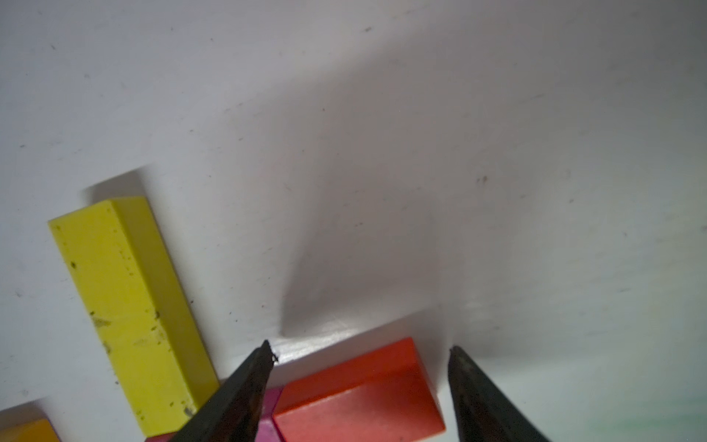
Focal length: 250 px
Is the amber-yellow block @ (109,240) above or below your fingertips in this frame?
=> Above
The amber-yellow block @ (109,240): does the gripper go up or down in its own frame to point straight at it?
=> Up
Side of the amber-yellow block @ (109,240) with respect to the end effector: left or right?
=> Left
